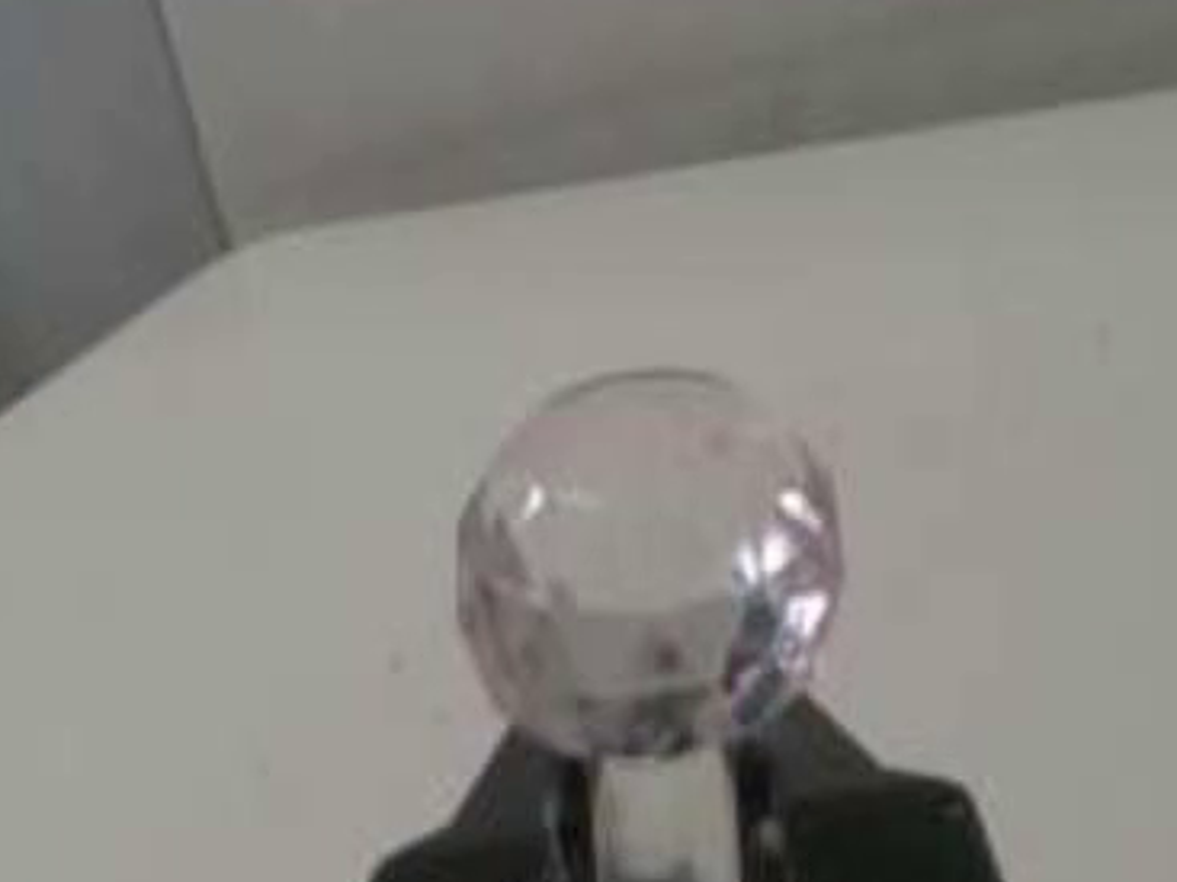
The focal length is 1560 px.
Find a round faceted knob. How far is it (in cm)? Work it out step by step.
Location: (646, 534)
Edges: (460, 564), (838, 564)
Apparent size = 838 - 460 = 378 px
Physical size ~ 2.6 cm
Depth = focal length * physical size / apparent size = 1560 * 2.6 / 378 = 10.7 cm
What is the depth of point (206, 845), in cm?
30.4
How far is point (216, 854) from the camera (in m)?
0.30
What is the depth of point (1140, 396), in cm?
32.8
